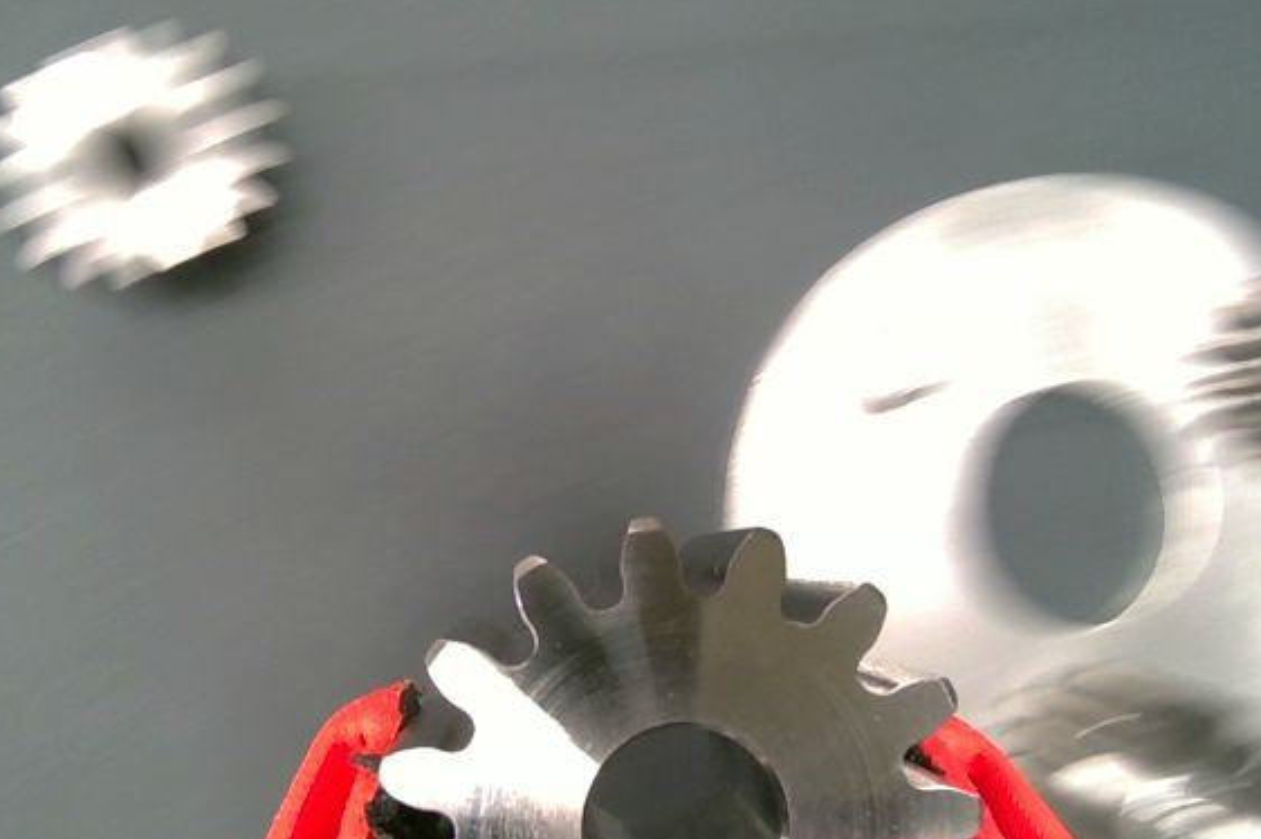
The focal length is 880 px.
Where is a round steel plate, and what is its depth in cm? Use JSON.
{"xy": [887, 407], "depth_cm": 18.7}
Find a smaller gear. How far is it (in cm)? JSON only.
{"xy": [131, 155], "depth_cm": 16.6}
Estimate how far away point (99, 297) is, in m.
0.17
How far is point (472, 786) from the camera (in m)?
0.07
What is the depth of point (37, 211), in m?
0.16
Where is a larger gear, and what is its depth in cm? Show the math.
Position in the image: (694, 801)
Endpoints: (382, 772), (936, 781)
Span in the image = sqrt((936 - 382)^2 + (781 - 772)^2) = 554 px
Physical span ≈ 4.7 cm
Distance = focal length * physical span / span in the image = 880 * 4.7 / 554 = 7.5 cm
